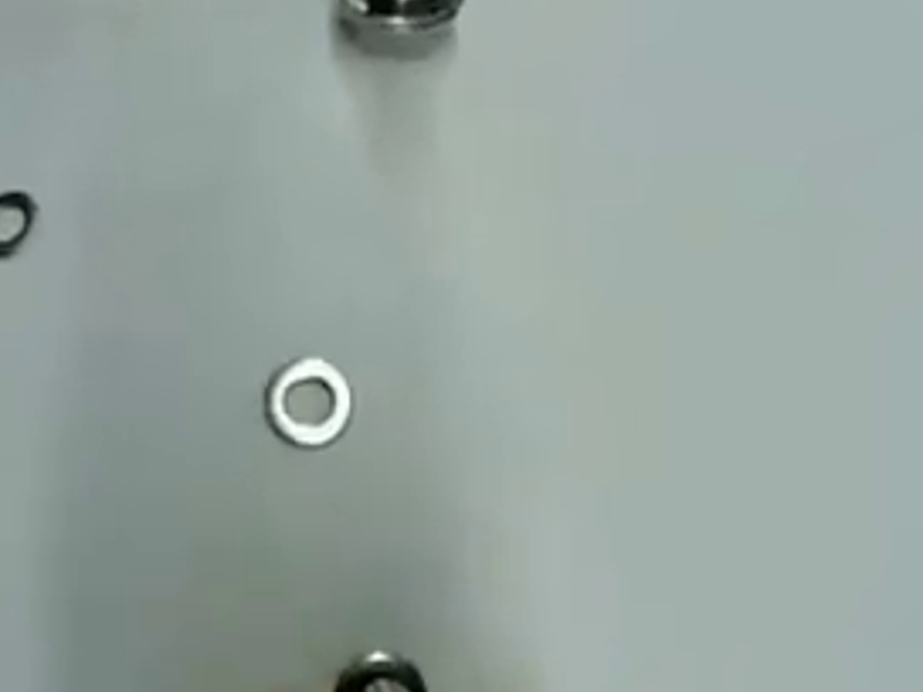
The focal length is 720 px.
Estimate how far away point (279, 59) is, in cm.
18.6
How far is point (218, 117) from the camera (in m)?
0.179
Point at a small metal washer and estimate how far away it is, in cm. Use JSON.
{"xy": [307, 371], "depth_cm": 16.3}
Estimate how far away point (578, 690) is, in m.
0.148
